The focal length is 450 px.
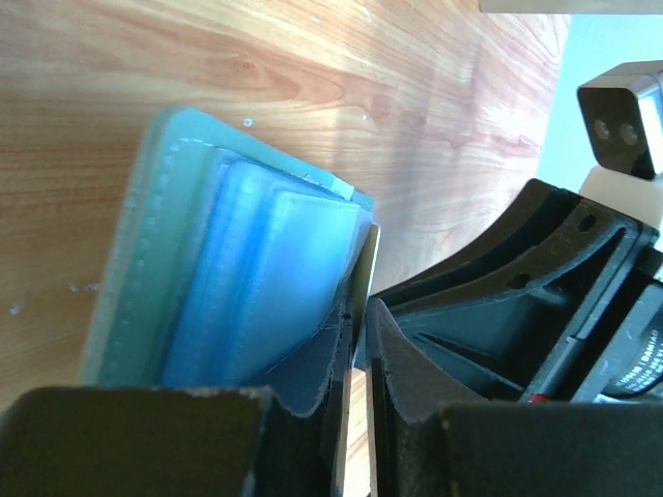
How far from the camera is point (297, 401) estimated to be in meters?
0.070

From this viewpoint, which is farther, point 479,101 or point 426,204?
point 479,101

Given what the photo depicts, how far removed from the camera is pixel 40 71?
0.294ft

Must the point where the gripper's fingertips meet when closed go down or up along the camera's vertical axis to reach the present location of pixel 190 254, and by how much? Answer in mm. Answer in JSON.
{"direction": "up", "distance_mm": 17}

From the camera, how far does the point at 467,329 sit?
17.9 cm

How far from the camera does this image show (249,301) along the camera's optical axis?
124mm

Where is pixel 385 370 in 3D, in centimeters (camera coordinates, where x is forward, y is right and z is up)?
(8.6, 1.1, -2.3)

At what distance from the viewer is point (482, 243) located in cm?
19.7

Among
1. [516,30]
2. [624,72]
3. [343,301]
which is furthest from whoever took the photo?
[516,30]

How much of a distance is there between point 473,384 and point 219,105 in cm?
14.3

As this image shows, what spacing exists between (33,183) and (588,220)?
0.173 m

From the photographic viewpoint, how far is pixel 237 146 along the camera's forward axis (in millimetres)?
131

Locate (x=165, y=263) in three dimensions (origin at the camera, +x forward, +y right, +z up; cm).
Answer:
(11.8, -4.2, -0.4)

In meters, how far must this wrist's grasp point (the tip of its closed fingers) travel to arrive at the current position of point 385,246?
0.096

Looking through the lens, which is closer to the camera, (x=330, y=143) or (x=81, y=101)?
(x=81, y=101)

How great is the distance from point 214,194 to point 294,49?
0.059 m

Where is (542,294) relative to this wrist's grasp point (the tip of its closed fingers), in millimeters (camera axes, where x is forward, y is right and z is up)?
(17, 72, 1)

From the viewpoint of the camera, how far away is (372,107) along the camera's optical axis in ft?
0.639

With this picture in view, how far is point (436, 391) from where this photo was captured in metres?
0.074

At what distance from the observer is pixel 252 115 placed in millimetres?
138

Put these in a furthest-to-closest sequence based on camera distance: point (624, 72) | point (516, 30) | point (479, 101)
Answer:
1. point (516, 30)
2. point (479, 101)
3. point (624, 72)

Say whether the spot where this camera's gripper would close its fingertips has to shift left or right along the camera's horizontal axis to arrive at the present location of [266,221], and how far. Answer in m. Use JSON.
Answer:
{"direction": "left", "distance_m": 0.026}

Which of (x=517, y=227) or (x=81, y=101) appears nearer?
(x=81, y=101)

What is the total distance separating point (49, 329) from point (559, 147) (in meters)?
0.639

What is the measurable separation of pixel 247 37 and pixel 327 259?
0.223ft

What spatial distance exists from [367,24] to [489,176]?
245 millimetres

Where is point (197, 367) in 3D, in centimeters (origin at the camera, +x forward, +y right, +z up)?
(12.1, -3.5, -3.2)
